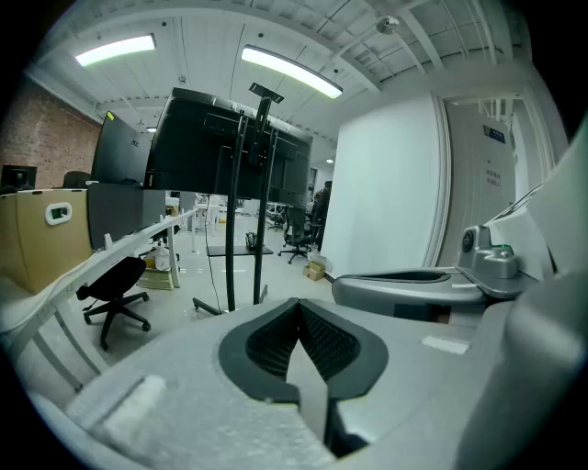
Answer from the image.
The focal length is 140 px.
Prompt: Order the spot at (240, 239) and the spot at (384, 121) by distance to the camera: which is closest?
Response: the spot at (384, 121)

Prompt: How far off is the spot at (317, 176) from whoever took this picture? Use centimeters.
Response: 429.7 cm

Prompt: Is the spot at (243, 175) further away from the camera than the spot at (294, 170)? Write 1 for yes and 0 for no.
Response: 0

